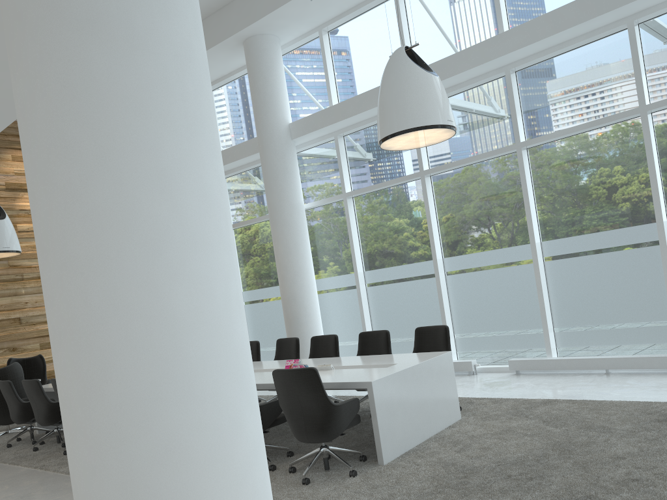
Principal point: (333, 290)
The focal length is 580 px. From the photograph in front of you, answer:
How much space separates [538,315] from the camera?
324 inches

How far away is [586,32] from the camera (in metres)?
7.23

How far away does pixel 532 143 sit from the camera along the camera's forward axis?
7.86 metres

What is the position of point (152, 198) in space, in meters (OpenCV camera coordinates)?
(-0.55, -0.28, 1.76)

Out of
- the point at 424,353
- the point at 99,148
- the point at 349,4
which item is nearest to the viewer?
the point at 99,148

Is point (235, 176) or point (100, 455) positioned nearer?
point (100, 455)

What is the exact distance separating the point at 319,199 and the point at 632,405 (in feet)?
21.5

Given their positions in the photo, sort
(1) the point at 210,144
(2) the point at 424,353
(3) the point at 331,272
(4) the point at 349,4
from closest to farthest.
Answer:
(1) the point at 210,144
(2) the point at 424,353
(4) the point at 349,4
(3) the point at 331,272

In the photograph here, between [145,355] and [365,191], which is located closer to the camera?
[145,355]

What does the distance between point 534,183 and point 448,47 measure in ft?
8.24

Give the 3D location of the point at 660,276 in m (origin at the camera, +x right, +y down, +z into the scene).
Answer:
(4.03, -0.17, 7.12)

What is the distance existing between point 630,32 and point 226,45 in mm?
6560

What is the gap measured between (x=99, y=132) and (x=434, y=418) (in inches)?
183

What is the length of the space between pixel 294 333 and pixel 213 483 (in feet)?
27.3

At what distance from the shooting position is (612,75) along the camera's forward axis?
7.26 metres

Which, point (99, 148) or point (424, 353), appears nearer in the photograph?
point (99, 148)

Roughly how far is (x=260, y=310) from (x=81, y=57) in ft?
33.6

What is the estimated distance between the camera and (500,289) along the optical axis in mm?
8555

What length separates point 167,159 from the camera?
179 cm

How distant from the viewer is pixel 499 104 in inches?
326

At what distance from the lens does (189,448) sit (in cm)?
176

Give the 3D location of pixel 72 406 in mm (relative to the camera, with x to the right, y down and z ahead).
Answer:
(-808, 361, 1789)

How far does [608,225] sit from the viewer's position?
747 centimetres
